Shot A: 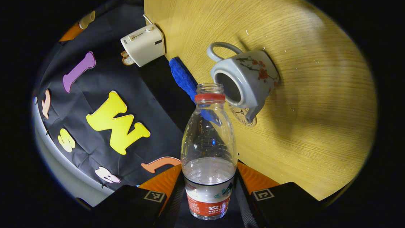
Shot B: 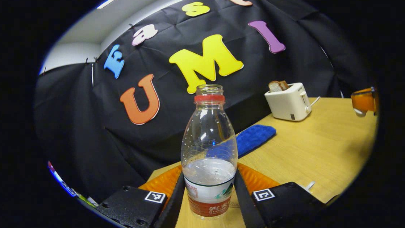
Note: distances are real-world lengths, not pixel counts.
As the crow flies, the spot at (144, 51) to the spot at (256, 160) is 91.3 cm.
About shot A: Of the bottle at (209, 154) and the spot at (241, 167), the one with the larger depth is the spot at (241, 167).
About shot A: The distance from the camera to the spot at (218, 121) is 9.7 cm.
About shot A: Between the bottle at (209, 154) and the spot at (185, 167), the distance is 3.0 cm.
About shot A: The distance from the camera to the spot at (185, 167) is 9.8 cm.
